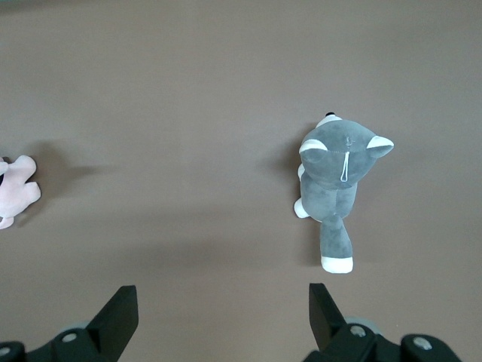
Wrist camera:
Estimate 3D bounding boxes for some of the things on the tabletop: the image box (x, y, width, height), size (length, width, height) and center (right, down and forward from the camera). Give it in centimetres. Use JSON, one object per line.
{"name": "gray plush fox toy", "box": [294, 113, 100, 160], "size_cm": [25.7, 12.6, 15.4], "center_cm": [14.6, 1.9, 50.9]}

